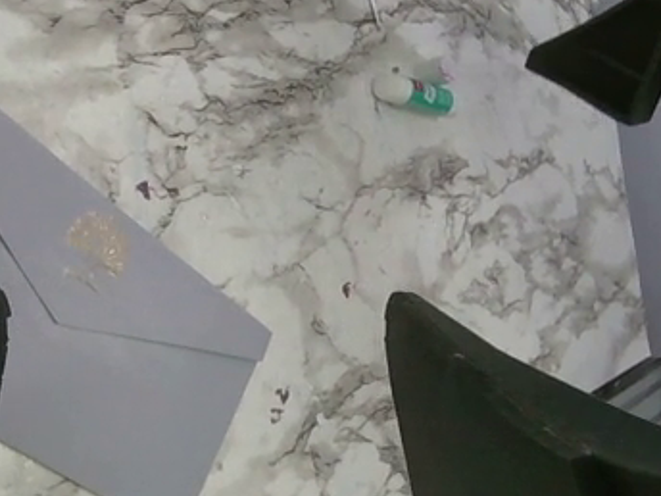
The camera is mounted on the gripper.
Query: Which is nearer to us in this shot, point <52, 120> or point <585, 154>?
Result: Point <52, 120>.
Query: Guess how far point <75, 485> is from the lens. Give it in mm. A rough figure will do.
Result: Approx. 311 mm.
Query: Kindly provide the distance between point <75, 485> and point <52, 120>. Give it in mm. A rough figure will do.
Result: Approx. 156 mm.
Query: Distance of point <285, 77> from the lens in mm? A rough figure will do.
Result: Approx. 427 mm.
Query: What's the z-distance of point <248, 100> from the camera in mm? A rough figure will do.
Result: Approx. 403 mm.
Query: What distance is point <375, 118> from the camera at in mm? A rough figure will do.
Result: Approx. 490 mm.
